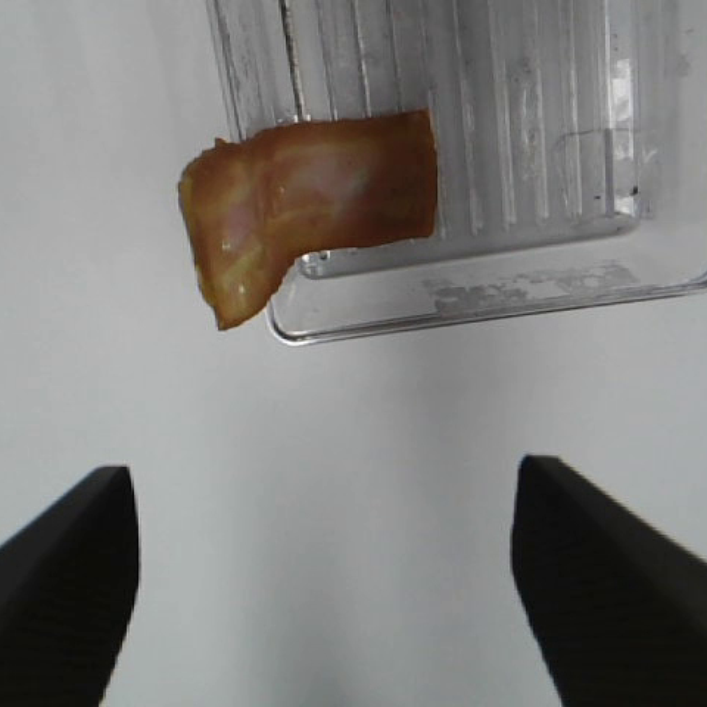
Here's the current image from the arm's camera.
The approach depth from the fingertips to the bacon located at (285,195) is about 5 inches.
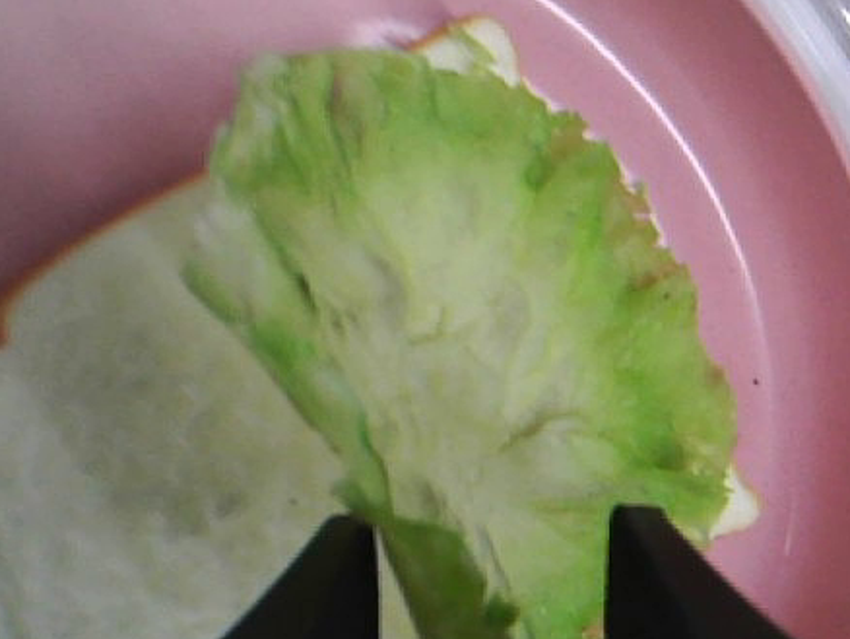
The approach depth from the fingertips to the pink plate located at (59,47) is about 2 inches.
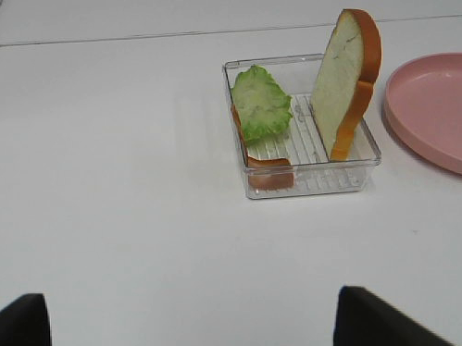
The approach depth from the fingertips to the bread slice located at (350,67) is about 14 inches.
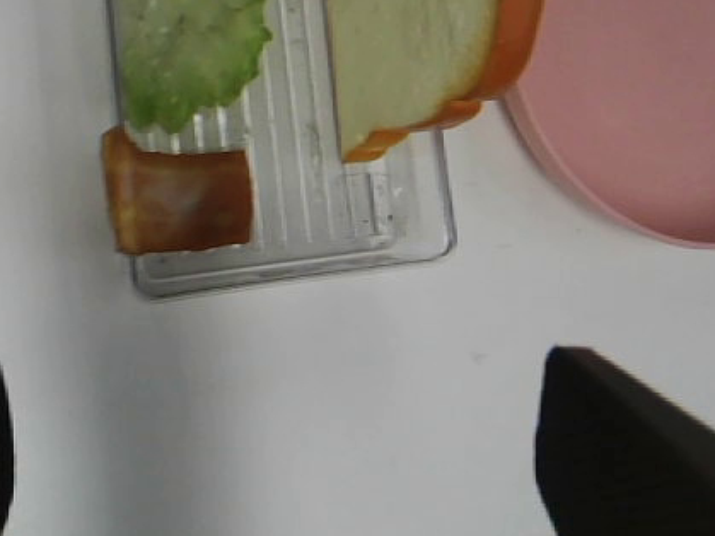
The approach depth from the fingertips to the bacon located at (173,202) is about 9 inches.
